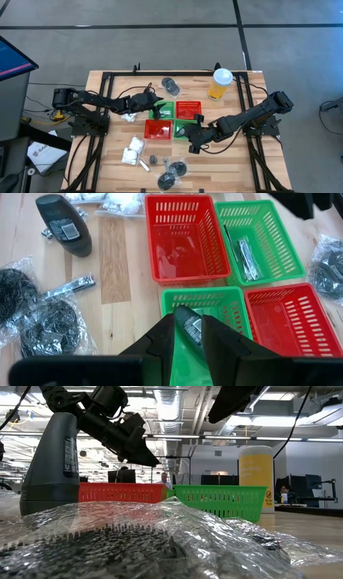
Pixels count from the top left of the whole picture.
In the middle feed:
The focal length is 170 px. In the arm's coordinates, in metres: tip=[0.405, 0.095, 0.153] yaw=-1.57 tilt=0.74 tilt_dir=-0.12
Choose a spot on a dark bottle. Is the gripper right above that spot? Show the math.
Dark bottle: at (187, 324)
Spot straight below the gripper: (167, 342)
Gap right in the picture ~ 0.027 m
Gap up in the picture ~ 0.022 m
Picture right, in the arm's axes = (cos(yaw), sin(yaw)) = (cos(-1.57), sin(-1.57)) = (0.001, -1.000)
Picture up, in the arm's axes = (-sin(yaw), cos(yaw)) = (1.000, 0.001)
Move = gap right * picture right + gap up * picture up = 0.027 * (0.001, -1.000) + 0.022 * (1.000, 0.001) = (0.022, -0.027) m
New position = tip + move = (0.405, 0.095) + (0.022, -0.027) = (0.427, 0.068) m
Distance to move = sqrt(0.022**2 + (-0.027)**2) = 0.035 m
Lined up (within 0.02 m)? 0.035 >= 0.02, so no
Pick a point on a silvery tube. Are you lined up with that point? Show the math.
Silvery tube: at (246, 251)
Spot straight below the gripper: (167, 342)
Gap right in the picture ~ 0.148 m
Gap up in the picture ~ 0.165 m
Picture right, in the arm's axes = (cos(yaw), sin(yaw)) = (cos(-1.57), sin(-1.57)) = (0.001, -1.000)
Picture up, in the arm's axes = (-sin(yaw), cos(yaw)) = (1.000, 0.001)
Move = gap right * picture right + gap up * picture up = 0.148 * (0.001, -1.000) + 0.165 * (1.000, 0.001) = (0.165, -0.148) m
New position = tip + move = (0.405, 0.095) + (0.165, -0.148) = (0.570, -0.053) m
Distance to move = sqrt(0.165**2 + (-0.148)**2) = 0.222 m
Lined up (within 0.02 m)? 0.222 >= 0.02, so no
